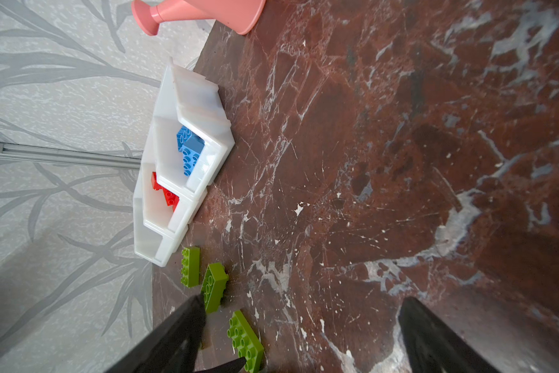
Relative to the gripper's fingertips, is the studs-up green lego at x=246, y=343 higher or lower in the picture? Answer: lower
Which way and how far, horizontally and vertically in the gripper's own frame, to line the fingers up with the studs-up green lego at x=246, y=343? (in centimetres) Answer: left by 6.1 centimetres, down by 18.9 centimetres
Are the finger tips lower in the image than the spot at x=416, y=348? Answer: no
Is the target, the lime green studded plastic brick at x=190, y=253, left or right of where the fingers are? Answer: left
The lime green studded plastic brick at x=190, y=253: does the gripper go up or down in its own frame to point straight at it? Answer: down
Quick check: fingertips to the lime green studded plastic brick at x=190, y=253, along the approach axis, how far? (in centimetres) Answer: approximately 23.9 centimetres
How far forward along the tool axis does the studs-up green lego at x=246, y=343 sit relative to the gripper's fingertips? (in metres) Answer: approximately 0.089 metres
